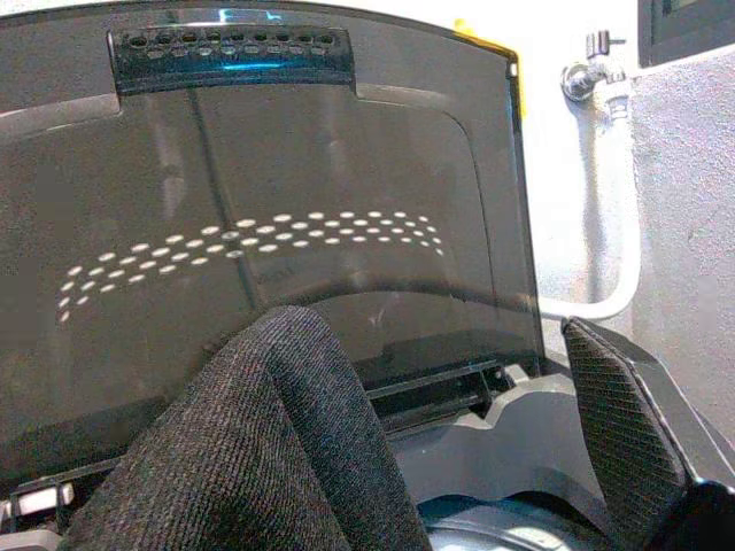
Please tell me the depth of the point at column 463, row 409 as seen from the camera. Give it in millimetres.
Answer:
379 millimetres
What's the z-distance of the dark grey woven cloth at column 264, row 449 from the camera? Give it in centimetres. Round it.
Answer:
7 centimetres
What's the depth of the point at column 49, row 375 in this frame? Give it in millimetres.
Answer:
292 millimetres
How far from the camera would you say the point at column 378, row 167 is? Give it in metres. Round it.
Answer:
0.34 metres
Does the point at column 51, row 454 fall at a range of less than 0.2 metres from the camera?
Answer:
no
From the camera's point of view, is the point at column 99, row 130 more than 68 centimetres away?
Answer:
no
